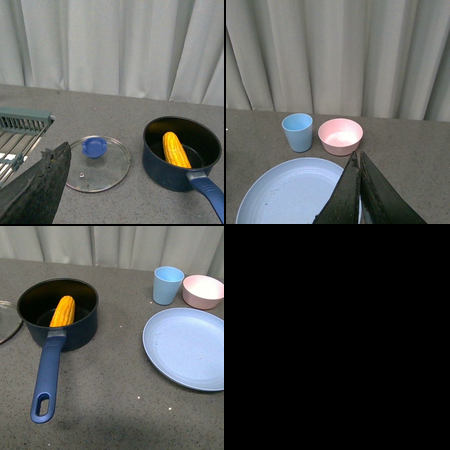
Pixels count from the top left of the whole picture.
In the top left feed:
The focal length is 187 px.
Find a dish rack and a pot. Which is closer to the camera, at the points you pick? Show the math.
Dish rack: at (9, 140), depth ≈ 60.4 cm
Pot: at (167, 175), depth ≈ 37.0 cm
Compare the depths: 37.0 < 60.4
Closer: pot
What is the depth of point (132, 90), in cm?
73.4
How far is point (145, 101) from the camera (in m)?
0.719
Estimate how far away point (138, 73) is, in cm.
68.7
